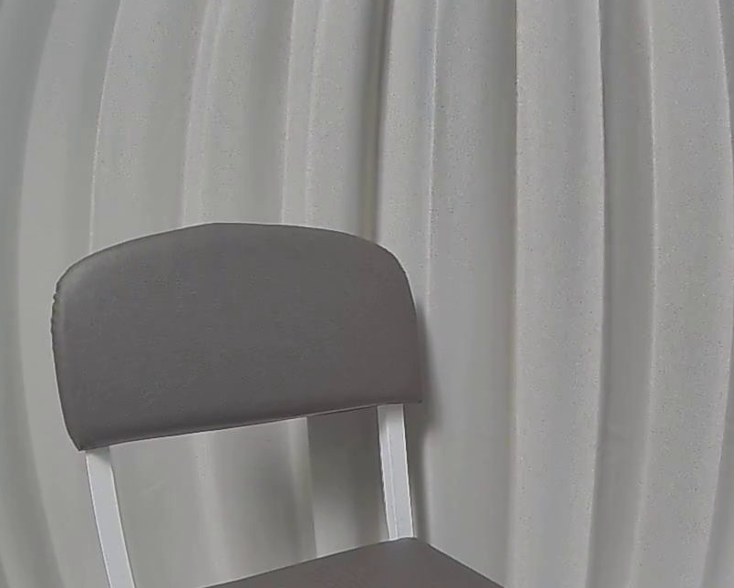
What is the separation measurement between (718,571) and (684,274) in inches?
19.55

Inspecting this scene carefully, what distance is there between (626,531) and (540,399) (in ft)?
0.904

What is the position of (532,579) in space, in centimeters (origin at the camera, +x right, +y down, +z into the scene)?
(25.6, 46.1, 63.5)

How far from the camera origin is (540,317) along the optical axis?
0.655 meters

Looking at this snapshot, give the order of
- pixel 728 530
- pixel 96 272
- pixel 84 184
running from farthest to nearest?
pixel 84 184
pixel 728 530
pixel 96 272

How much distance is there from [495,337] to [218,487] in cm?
50.1

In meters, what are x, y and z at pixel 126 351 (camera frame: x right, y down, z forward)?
(-0.231, 0.046, 0.441)

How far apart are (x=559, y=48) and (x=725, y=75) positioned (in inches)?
10.14

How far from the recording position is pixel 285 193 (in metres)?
0.724

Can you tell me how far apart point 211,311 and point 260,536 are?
456mm

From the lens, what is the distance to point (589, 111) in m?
0.602

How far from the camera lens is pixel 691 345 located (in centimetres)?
57.2

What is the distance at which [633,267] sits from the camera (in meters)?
0.617

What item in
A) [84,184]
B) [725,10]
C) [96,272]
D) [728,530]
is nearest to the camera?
[96,272]

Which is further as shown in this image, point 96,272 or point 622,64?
point 622,64

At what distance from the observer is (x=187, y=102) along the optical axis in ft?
2.628

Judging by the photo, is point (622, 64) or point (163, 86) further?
point (163, 86)

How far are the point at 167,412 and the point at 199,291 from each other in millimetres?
120

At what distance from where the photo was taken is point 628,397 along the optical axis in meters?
0.606

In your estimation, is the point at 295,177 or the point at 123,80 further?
the point at 123,80

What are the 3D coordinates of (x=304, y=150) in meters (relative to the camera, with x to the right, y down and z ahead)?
(-0.094, -0.209, 0.708)

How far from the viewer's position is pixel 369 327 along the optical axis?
0.551 meters

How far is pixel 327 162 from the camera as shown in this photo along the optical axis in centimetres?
68.4
